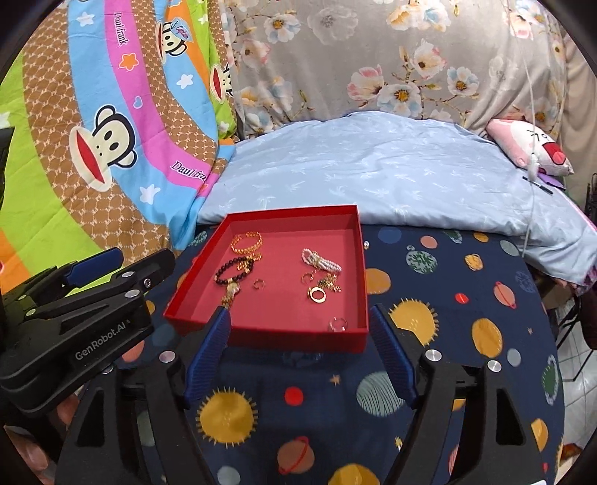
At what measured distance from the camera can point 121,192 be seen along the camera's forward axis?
38.6 centimetres

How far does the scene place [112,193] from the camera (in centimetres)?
36.6

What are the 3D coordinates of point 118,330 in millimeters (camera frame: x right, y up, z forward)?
(-73, -32, 68)

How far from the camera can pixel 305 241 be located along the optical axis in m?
0.397

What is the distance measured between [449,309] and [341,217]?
233 mm

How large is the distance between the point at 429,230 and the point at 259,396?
0.377 metres

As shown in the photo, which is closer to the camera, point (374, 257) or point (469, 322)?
point (469, 322)

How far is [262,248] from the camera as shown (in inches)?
15.82

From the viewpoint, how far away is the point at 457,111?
0.754 m

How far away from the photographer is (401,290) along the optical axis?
286 mm

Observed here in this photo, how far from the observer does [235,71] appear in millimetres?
788

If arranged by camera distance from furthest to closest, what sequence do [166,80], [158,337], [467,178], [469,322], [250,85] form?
[250,85] > [166,80] > [467,178] > [158,337] > [469,322]

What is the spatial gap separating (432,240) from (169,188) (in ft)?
1.920

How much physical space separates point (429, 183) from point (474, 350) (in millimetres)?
385

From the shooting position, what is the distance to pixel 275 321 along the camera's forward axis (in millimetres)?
282

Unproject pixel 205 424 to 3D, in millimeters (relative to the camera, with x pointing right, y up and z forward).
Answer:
(-101, -185, 180)

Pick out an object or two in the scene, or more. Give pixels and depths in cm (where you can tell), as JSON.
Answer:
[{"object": "small ring", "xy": [258, 284]}, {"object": "red tray", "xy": [209, 246], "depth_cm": 35.9}, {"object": "pearl bracelet", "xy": [321, 260]}, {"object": "dark bead bracelet", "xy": [233, 271]}, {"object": "gold chain bracelet", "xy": [246, 242]}, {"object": "gold watch", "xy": [230, 293], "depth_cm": 32.1}]

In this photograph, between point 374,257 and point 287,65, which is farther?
point 287,65
